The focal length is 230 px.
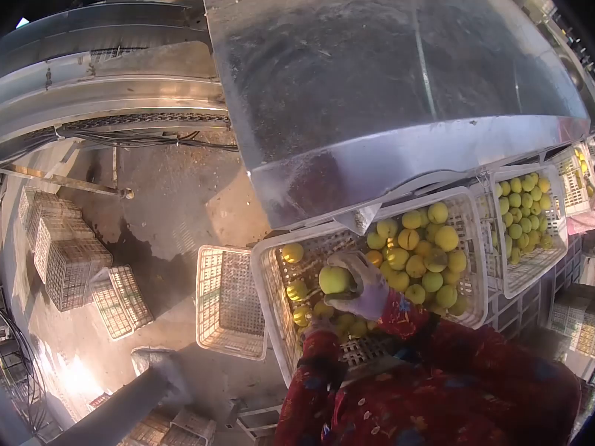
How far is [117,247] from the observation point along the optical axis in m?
1.555

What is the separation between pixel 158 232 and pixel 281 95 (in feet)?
5.606

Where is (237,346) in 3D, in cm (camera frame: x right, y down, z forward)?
(-30.9, 63.3, 103.0)

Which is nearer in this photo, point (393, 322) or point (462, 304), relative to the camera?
point (393, 322)

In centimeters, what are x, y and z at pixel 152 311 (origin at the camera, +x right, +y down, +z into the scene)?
(-121.2, 72.8, 151.9)

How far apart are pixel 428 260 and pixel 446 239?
7.5cm

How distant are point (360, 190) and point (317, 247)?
533 mm

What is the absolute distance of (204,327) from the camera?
1035 mm

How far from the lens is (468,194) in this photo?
0.420 m

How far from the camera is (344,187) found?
14.9cm

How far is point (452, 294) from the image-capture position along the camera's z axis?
17.82 inches

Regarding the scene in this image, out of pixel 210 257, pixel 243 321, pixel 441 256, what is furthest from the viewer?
pixel 243 321

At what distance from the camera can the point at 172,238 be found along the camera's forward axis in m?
1.462

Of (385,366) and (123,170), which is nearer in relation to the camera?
(385,366)

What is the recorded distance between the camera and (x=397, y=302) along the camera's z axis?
339 millimetres

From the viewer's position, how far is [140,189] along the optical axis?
147.8 cm

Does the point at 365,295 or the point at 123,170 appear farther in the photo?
the point at 123,170

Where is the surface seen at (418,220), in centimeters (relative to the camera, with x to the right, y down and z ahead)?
(31.9, -1.0, 54.4)

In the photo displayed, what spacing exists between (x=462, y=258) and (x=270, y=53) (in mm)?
586

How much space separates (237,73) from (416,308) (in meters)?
0.408

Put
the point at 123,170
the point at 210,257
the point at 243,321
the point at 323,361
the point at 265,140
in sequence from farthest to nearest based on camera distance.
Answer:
the point at 123,170
the point at 243,321
the point at 210,257
the point at 323,361
the point at 265,140

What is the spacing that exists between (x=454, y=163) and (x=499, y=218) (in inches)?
18.18

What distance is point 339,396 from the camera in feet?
1.244
